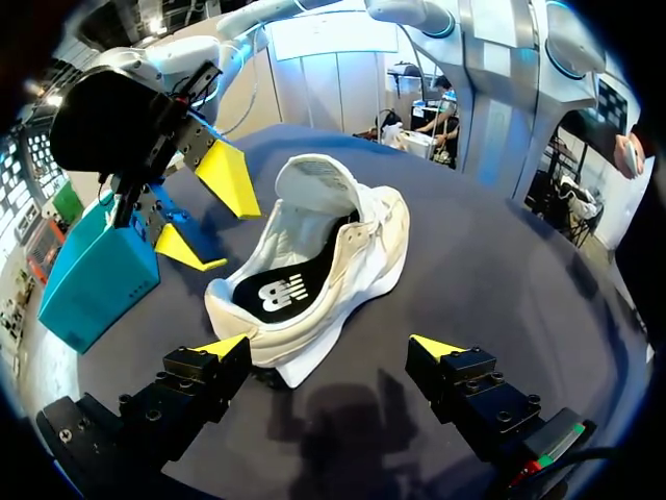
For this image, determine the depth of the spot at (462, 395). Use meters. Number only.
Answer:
0.051
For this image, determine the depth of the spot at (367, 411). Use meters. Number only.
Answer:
0.166
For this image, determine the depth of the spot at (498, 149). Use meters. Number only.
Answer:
0.498
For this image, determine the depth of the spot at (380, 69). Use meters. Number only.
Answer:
2.081
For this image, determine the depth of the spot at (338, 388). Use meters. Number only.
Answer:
0.185
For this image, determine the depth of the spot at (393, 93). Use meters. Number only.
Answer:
2.280
